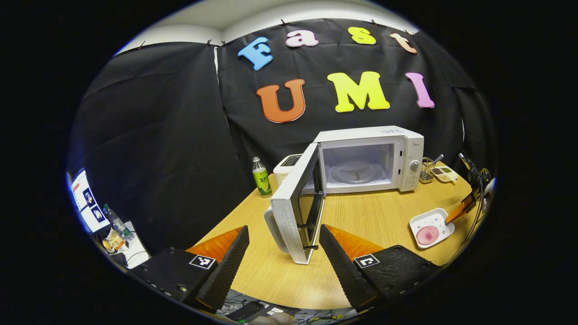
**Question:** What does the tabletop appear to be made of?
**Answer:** Light-coloured wood

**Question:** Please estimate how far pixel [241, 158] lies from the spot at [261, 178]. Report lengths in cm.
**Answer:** Approx. 41.6 cm

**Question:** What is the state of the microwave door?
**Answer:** Open

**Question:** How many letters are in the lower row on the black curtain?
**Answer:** Three letters

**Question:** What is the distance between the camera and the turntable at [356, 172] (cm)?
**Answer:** Approx. 56.8 cm

